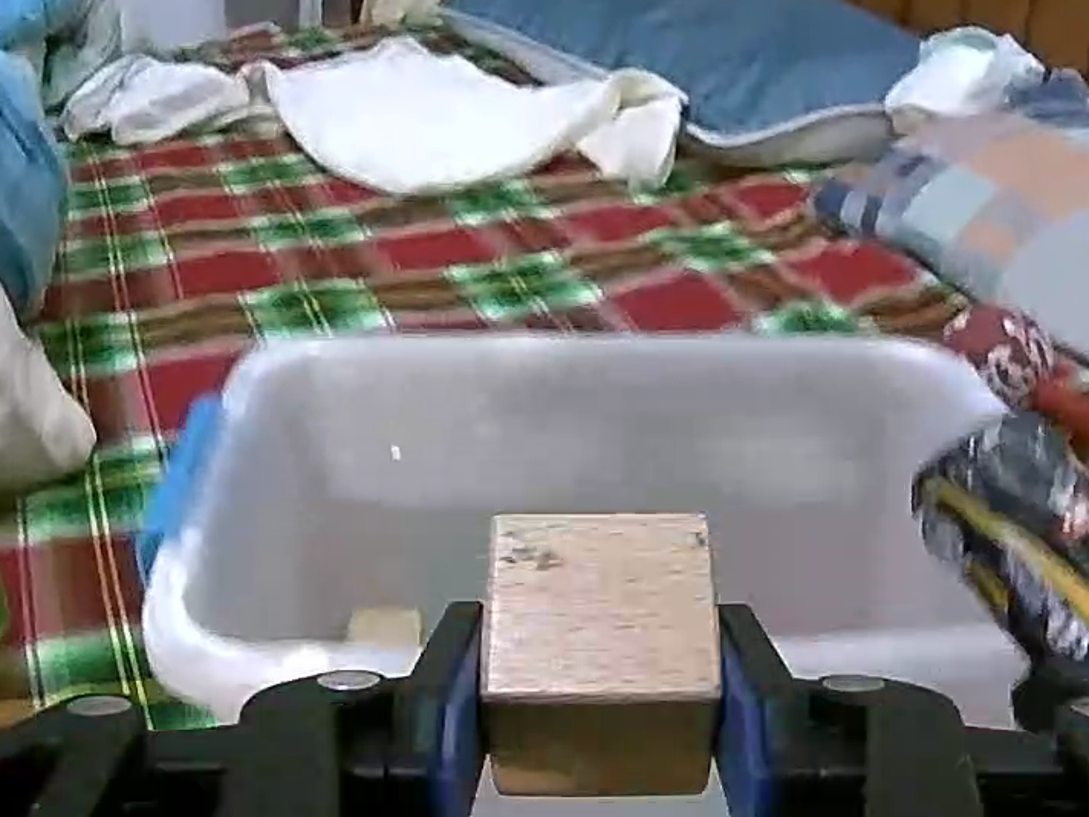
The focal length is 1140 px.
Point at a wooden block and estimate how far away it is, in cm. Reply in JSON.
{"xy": [600, 649], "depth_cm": 12.8}
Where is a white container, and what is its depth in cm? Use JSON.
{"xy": [279, 511], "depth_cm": 38.0}
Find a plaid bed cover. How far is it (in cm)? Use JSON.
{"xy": [325, 236], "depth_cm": 86.4}
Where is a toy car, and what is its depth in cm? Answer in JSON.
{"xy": [1051, 550], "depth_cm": 17.0}
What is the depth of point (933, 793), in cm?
8.3
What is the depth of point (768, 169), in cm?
103.8
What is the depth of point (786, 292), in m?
0.80
